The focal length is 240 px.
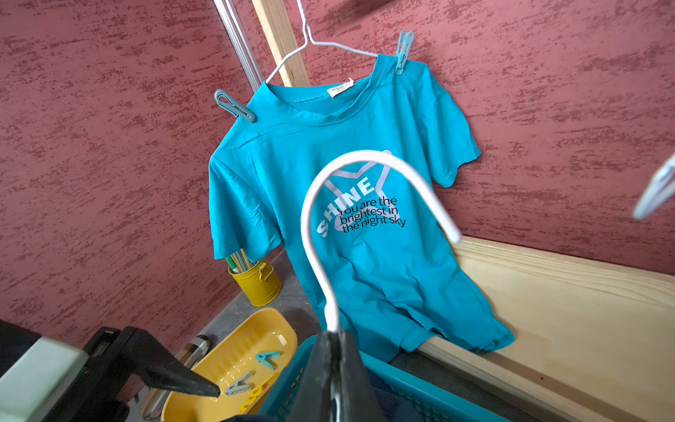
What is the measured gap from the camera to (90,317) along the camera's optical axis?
52.3 centimetres

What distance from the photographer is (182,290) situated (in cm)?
65.6

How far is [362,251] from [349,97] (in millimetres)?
292

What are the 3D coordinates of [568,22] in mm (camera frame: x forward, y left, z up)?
(314, -295, 225)

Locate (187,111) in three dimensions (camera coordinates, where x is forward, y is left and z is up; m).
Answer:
(0.612, 0.387, 0.240)

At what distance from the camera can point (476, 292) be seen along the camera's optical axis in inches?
18.18

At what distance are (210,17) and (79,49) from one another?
0.298 meters

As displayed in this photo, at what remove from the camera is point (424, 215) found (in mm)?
490

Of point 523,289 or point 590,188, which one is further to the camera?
point 523,289

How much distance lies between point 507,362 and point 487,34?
1.508 ft

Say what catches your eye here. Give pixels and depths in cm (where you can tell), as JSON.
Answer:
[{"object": "white hanger", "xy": [308, 227]}, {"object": "yellow tray", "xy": [259, 330], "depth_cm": 54.3}]

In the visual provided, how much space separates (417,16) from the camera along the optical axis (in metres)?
0.405

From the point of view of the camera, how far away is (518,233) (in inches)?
20.38

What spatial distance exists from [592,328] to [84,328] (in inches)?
37.21

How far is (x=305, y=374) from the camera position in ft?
0.241

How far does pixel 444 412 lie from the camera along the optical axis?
0.926 feet

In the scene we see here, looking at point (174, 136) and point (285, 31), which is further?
point (174, 136)

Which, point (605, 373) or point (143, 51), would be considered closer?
point (605, 373)
